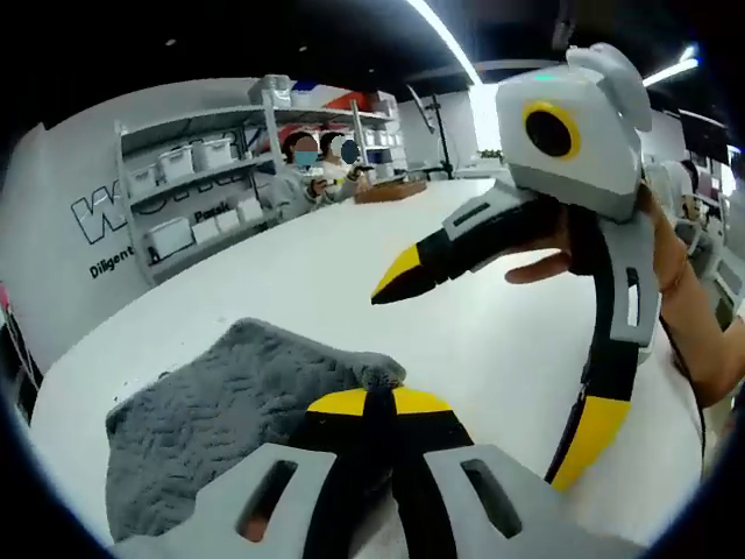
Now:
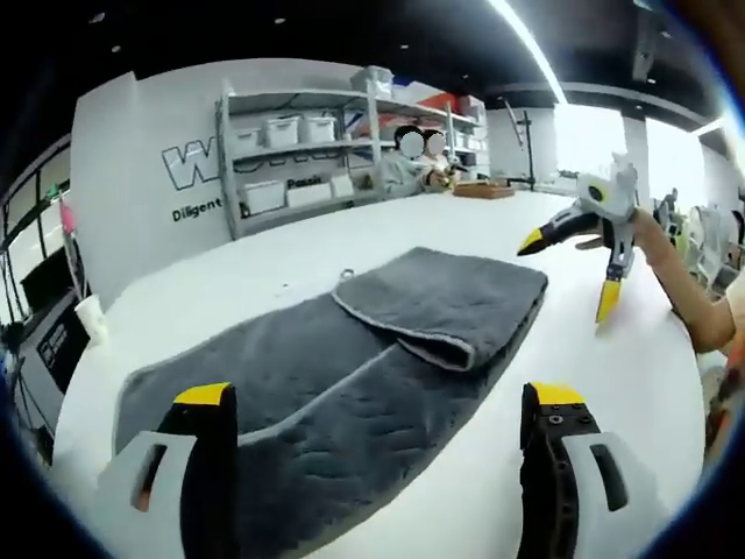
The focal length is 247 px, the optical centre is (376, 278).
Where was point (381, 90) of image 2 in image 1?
[279, 99]
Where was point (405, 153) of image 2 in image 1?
[300, 164]
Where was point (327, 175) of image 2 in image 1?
[234, 200]
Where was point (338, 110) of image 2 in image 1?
[238, 127]
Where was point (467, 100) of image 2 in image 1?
[376, 96]
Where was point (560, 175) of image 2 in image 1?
[482, 156]
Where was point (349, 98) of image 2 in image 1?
[246, 113]
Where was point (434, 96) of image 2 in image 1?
[340, 96]
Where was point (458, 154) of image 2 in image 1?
[370, 153]
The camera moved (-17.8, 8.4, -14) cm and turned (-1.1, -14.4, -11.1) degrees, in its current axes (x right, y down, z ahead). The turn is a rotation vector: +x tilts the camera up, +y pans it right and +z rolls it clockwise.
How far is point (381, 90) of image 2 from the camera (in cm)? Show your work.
Same point in image 1: (279, 99)
Lens distortion: too large to triangulate
Depth by eye ≈ 221.9 cm
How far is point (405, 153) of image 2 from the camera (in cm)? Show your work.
Same point in image 1: (300, 164)
Lens distortion: too large to triangulate
Depth by eye ≈ 168.7 cm
